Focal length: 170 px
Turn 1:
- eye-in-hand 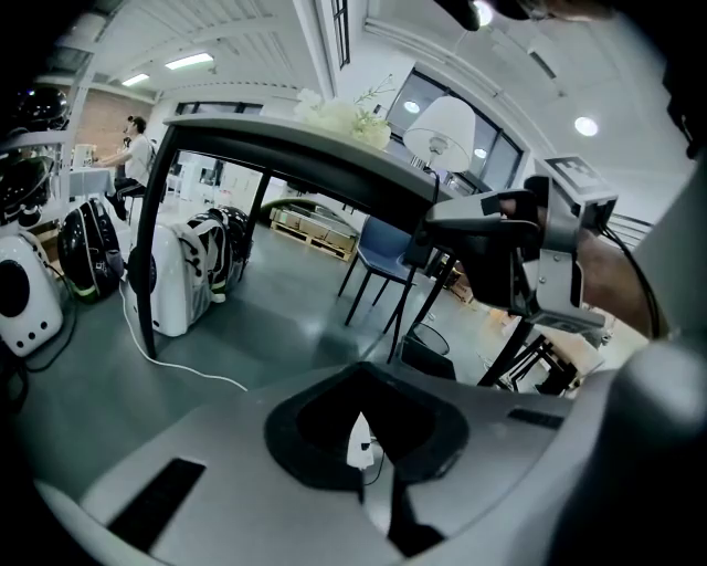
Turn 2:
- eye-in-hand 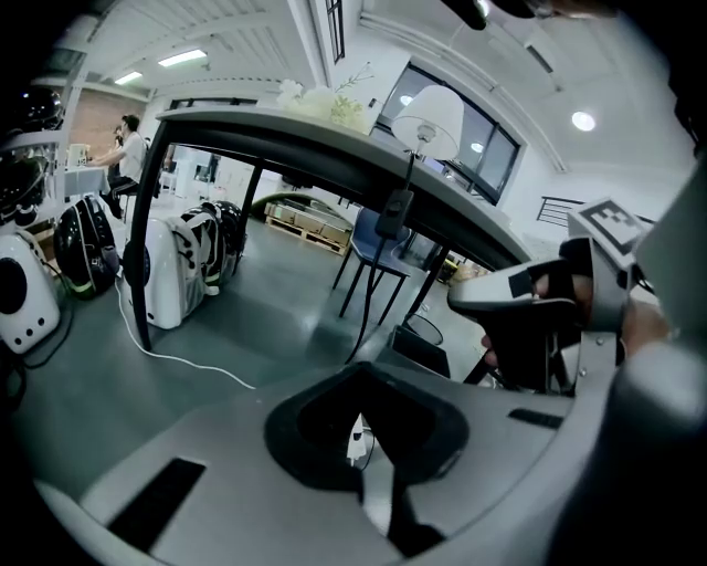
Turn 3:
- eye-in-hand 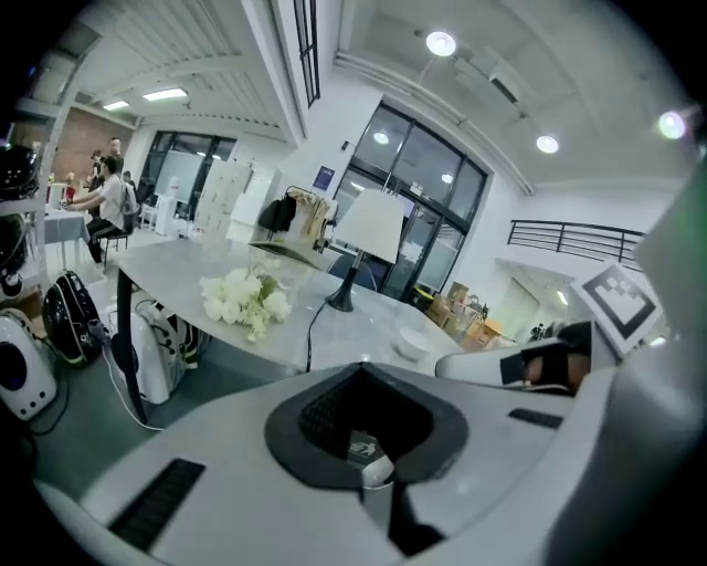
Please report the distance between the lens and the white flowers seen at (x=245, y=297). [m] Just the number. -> 0.26
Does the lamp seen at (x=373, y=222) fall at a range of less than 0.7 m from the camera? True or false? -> true
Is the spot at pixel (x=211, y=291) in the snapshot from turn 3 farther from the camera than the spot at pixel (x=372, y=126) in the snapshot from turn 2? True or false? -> false
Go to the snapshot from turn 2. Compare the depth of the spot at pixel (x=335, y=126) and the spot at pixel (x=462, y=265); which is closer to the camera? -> spot at pixel (x=335, y=126)
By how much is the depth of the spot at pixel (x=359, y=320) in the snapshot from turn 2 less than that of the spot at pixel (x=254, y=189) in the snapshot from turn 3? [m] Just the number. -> 1.41
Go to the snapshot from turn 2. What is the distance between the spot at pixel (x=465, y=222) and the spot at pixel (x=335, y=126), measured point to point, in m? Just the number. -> 0.24
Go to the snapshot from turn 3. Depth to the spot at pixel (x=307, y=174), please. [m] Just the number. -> 2.89
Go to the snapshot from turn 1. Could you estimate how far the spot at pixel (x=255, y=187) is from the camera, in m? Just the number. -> 2.51
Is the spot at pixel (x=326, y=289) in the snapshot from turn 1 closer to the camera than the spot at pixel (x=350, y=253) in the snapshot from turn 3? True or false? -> true
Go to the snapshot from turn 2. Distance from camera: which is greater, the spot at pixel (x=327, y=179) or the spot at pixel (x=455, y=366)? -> spot at pixel (x=455, y=366)
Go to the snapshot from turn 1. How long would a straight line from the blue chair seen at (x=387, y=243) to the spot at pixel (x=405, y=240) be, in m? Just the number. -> 0.16
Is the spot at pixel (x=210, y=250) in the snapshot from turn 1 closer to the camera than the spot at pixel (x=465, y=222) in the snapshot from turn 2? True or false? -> false
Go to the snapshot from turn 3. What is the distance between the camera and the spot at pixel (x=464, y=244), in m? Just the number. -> 3.83
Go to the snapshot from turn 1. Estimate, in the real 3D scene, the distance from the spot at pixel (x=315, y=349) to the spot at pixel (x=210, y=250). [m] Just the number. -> 0.66
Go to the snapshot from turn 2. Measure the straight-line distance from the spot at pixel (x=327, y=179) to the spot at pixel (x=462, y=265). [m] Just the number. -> 4.18
